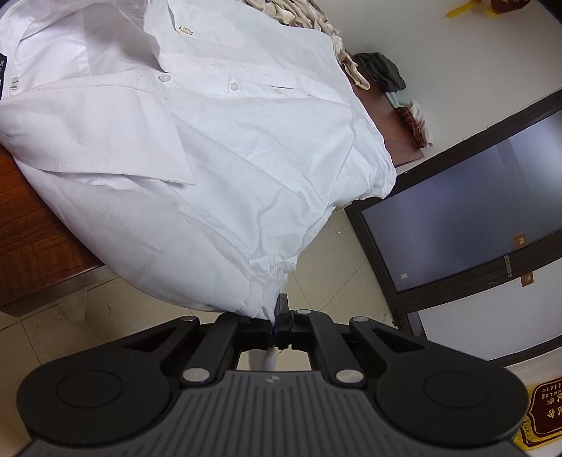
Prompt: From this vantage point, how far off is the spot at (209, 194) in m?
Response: In this image, the depth of the spot at (209, 194) is roughly 0.19m.

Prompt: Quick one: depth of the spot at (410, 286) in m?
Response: Along the camera's viewing axis, the spot at (410, 286) is 1.89m out.

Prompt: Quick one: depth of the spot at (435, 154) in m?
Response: Measured from the camera, the spot at (435, 154) is 1.41m away.

